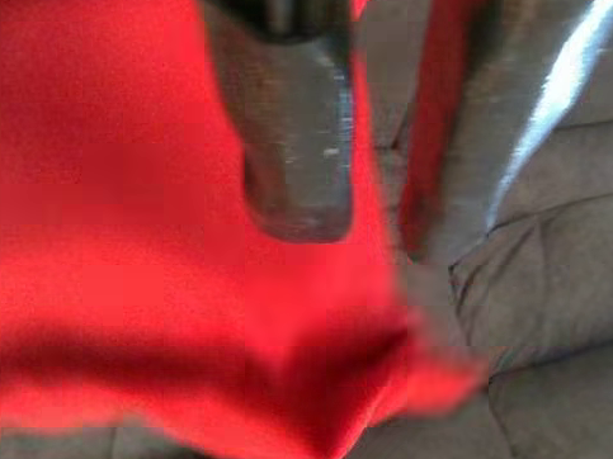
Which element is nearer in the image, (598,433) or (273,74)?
(273,74)

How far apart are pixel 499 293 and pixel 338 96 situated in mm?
640

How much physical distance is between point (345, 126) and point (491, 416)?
59.5cm

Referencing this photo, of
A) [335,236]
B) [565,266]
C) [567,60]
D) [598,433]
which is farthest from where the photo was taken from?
[565,266]

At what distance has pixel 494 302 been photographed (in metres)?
0.64

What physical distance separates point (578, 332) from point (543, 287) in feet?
0.25

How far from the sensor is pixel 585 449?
545mm

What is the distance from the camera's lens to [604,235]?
67.8 cm

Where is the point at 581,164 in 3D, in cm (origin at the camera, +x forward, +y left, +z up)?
(71.0, -40.0, 9.5)

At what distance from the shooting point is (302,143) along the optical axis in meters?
0.06

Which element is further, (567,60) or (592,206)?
(592,206)

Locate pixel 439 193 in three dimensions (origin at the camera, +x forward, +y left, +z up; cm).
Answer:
(7.2, -1.9, 0.5)

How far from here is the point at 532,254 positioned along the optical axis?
659 millimetres

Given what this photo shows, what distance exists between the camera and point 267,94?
2.25 inches

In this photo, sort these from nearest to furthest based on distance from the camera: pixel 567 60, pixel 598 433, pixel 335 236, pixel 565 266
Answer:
pixel 567 60
pixel 335 236
pixel 598 433
pixel 565 266

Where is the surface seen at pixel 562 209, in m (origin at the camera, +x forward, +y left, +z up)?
(0.686, -0.360, 0.028)

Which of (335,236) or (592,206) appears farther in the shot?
(592,206)

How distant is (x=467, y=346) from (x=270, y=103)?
615mm

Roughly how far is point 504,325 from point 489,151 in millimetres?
627

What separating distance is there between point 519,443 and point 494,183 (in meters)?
0.58

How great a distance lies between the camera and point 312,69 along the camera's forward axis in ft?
0.18

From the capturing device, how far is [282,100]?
58mm

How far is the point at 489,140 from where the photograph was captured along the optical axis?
60mm
